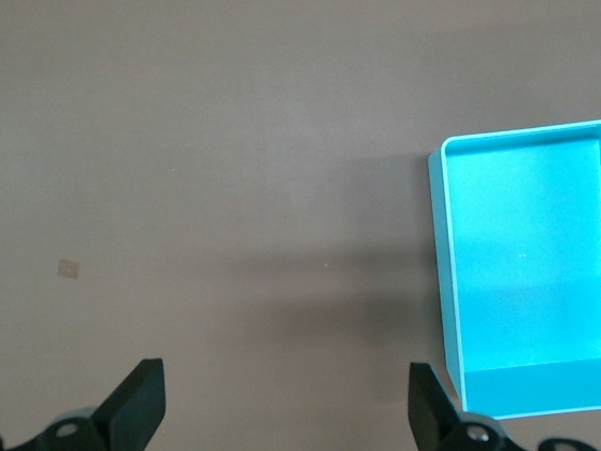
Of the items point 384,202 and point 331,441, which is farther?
point 331,441

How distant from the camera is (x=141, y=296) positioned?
57.5 centimetres

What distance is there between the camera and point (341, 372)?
56.7cm

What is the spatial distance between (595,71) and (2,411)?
92.4cm

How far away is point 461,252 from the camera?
1.764ft

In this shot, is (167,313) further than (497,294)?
Yes

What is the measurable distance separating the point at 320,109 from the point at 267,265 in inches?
8.51

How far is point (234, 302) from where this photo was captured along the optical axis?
567mm

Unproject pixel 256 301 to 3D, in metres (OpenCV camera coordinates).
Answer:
(-0.059, 0.103, 0.565)

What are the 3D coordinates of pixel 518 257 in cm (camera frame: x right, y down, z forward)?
(28.7, 4.2, 53.3)

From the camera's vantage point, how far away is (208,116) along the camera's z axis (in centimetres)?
54.5

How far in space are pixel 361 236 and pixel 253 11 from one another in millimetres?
321

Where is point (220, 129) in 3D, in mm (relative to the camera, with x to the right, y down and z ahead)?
(-103, -125, 546)

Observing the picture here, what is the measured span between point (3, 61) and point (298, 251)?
0.461 m

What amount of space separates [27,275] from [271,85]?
42.2cm

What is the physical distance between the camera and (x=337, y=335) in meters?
0.562

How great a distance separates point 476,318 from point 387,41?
1.243 ft

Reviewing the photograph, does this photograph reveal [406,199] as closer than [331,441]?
Yes

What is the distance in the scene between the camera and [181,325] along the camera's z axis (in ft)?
1.887

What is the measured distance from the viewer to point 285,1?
52.5 centimetres

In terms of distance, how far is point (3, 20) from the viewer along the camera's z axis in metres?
0.551
